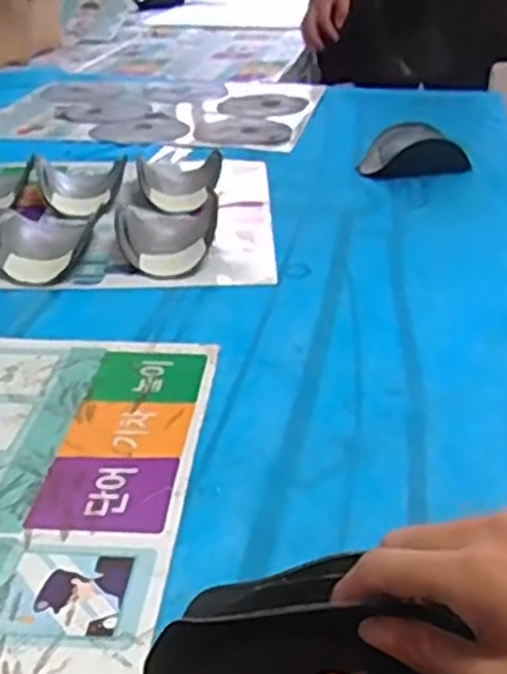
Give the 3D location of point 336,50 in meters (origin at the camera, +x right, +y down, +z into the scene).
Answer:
(0.218, -0.744, 2.131)

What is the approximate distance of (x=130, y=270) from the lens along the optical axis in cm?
81.3

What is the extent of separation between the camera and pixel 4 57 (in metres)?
1.92

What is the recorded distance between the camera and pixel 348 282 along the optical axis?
78.1 centimetres

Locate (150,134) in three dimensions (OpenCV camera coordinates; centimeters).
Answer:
(-16.8, -32.9, 132.4)

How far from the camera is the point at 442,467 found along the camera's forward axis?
1.676ft

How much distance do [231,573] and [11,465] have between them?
0.18 meters

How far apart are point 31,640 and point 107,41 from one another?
203.6cm

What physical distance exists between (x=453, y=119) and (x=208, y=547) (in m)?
1.05

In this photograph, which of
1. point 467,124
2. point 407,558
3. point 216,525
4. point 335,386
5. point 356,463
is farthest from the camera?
point 467,124

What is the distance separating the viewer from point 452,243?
0.85 meters

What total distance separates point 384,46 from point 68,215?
4.465ft

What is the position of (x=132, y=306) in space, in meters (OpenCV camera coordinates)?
(-0.112, -0.027, 0.737)

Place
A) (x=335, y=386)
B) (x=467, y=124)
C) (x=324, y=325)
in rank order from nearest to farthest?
(x=335, y=386) < (x=324, y=325) < (x=467, y=124)

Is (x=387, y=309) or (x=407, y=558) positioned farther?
(x=387, y=309)

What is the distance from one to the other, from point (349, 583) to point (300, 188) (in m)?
0.78

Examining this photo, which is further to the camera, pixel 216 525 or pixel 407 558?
pixel 216 525

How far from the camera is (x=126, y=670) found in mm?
372

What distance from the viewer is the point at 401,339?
0.67 meters

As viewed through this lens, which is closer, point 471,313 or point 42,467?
point 42,467

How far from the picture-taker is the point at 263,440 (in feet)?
1.79

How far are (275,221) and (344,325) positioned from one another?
27.6 centimetres

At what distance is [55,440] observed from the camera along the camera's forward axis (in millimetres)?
550
